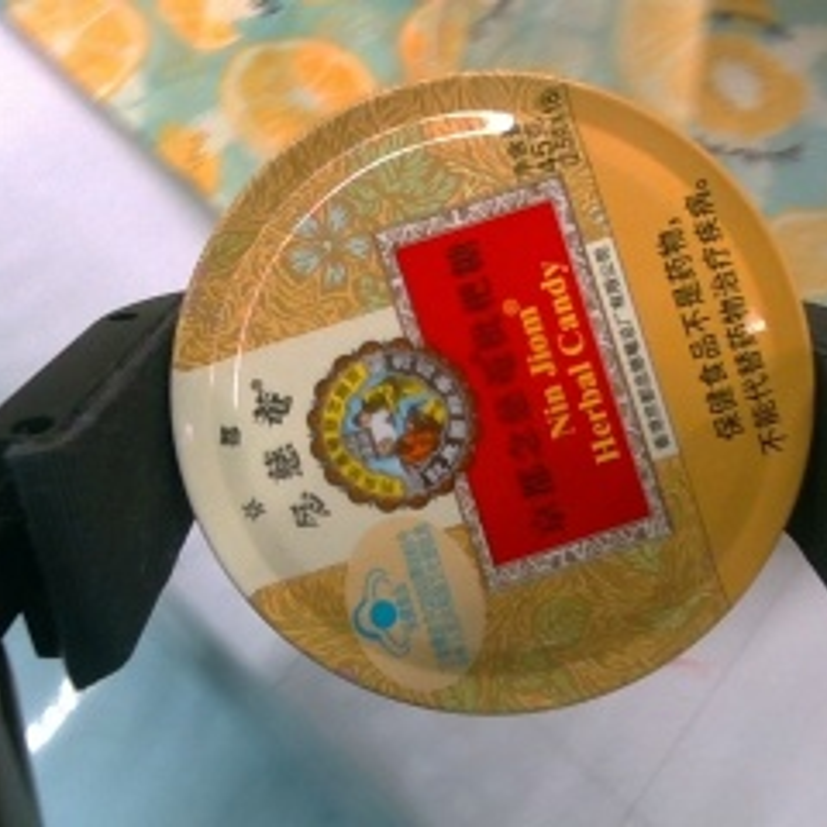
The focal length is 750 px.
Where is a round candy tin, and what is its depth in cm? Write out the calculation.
Location: (494, 363)
Edge pixels: (208, 536), (775, 252)
Span in pixels = √((775 − 208)² + (536 − 252)²) = 634 px
Actual span ≈ 6.4 cm
Distance from the camera = focal length × actual span / span in pixels = 750 × 6.4 / 634 = 7.6 cm
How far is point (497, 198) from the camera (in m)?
0.07
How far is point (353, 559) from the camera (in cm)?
7.5
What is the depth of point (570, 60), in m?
0.26
